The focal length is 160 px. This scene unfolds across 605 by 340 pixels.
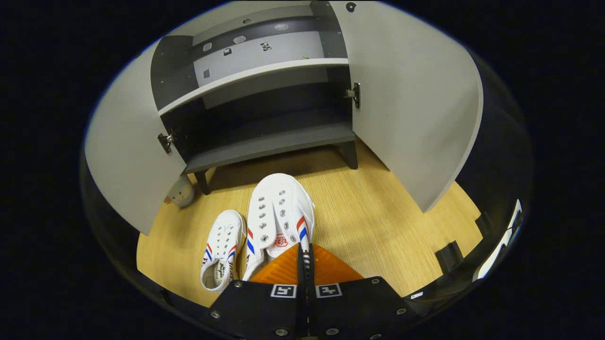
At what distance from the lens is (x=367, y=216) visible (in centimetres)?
31.4

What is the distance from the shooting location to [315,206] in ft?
1.18

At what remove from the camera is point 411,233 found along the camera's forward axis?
25.1 cm

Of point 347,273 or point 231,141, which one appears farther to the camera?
point 231,141

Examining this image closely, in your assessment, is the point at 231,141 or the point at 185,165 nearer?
the point at 185,165

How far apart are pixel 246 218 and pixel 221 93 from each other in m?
0.55

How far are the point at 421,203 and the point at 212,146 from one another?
21.43 inches

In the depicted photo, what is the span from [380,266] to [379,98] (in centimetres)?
34.3

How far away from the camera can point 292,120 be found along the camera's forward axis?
18.61 inches

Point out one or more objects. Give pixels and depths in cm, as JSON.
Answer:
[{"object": "white shelf", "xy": [255, 70], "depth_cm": 21.0}, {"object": "bottom shelf", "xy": [269, 144], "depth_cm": 36.1}]

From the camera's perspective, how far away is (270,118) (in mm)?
523

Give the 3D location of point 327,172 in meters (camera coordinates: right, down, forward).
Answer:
(0.072, -0.005, 0.450)

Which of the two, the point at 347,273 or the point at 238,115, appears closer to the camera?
the point at 347,273

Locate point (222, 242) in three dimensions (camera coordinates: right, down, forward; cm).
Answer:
(-16.9, 16.4, 25.3)

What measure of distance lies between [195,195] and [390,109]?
612 millimetres

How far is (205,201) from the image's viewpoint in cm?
41.2

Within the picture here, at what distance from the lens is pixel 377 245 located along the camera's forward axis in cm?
25.3

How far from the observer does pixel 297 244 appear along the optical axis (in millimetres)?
126
